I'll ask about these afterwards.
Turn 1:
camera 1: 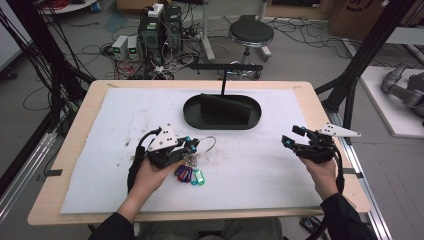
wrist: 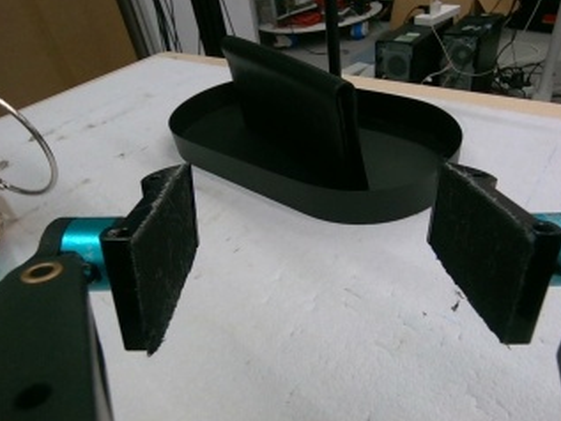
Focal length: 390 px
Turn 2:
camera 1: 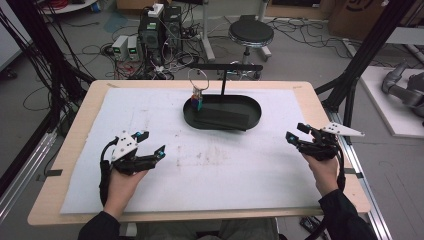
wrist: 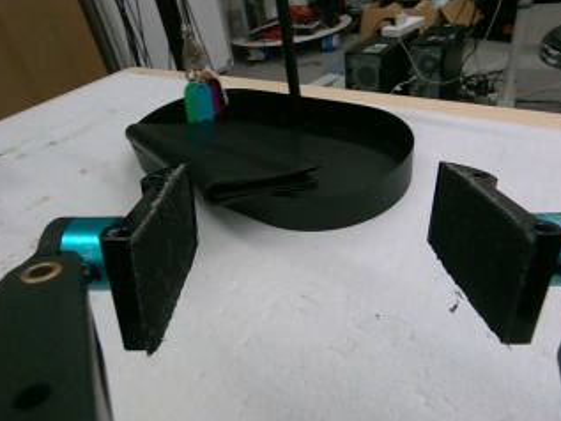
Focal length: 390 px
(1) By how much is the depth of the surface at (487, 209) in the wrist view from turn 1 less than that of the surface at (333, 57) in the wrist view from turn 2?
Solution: 2.648 m
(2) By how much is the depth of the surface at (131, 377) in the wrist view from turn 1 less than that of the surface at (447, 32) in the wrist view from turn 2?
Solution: 1.454 m
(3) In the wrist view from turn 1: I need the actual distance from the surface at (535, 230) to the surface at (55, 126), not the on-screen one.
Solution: 0.587 m
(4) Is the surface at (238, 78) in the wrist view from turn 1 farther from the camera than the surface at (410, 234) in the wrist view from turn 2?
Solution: yes
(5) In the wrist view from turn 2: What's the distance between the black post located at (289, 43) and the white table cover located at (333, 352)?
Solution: 0.278 m
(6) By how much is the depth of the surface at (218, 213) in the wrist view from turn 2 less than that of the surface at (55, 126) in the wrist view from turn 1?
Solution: 0.211 m
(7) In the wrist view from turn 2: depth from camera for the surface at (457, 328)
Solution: 0.198 m
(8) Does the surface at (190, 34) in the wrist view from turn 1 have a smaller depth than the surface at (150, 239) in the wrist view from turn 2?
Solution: no
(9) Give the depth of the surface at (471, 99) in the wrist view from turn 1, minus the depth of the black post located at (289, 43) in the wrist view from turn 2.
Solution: 0.058 m
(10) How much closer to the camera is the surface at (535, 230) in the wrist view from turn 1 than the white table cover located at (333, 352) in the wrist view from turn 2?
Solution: 0.127 m
